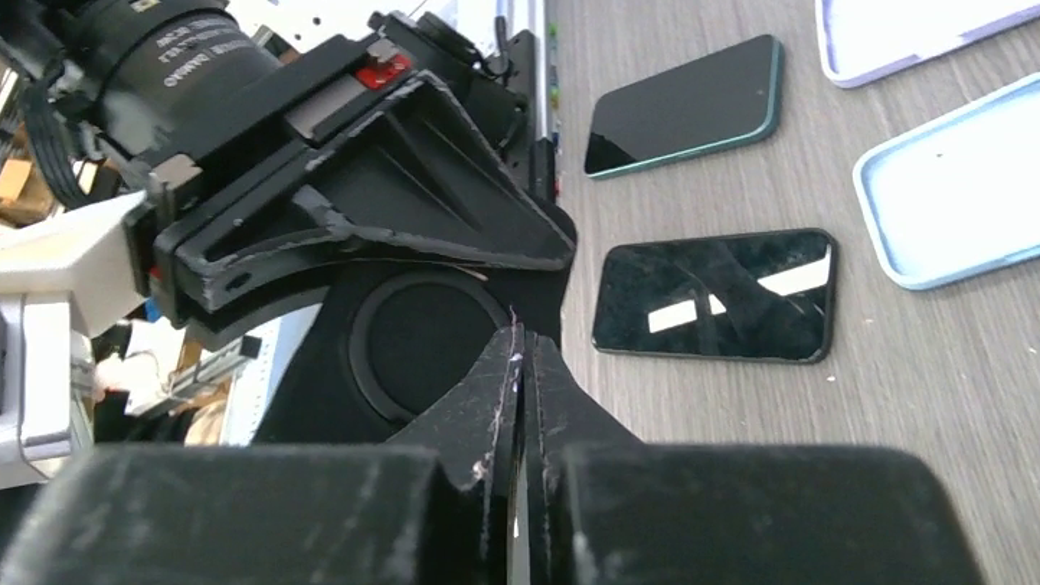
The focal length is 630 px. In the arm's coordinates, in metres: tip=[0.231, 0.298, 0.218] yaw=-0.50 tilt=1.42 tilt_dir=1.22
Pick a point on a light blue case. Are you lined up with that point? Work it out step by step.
Light blue case: pixel (1009, 183)
Going straight down, the gripper lands at: (831, 462)
Gap right in the picture: about 0.099 m
Gap up in the picture: about 0.104 m
Picture right, in the arm's axes = (cos(yaw), sin(yaw)) = (cos(-0.50), sin(-0.50)) = (0.878, -0.479)
Picture up, in the arm's axes = (-sin(yaw), cos(yaw)) = (0.479, 0.878)
Move = gap right * picture right + gap up * picture up = 0.099 * (0.878, -0.479) + 0.104 * (0.479, 0.878) = (0.137, 0.044) m
Target = tip + move = (0.231, 0.298) + (0.137, 0.044) = (0.368, 0.342) m
Distance to move = sqrt(0.137^2 + 0.044^2) = 0.144 m
Lined up (within 0.02 m)? 0.144 >= 0.02, so no
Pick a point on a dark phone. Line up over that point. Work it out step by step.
Dark phone: pixel (723, 298)
Going straight down, the gripper lands at: (831, 462)
Gap right in the picture: about -0.037 m
Gap up in the picture: about 0.091 m
Picture right, in the arm's axes = (cos(yaw), sin(yaw)) = (cos(-0.50), sin(-0.50)) = (0.878, -0.479)
Picture up, in the arm's axes = (-sin(yaw), cos(yaw)) = (0.479, 0.878)
Move = gap right * picture right + gap up * picture up = -0.037 * (0.878, -0.479) + 0.091 * (0.479, 0.878) = (0.011, 0.098) m
Target = tip + move = (0.231, 0.298) + (0.011, 0.098) = (0.242, 0.396) m
Distance to move = sqrt(0.011^2 + 0.098^2) = 0.099 m
Lined up before moving (within 0.02 m)? 0.099 >= 0.02, so no
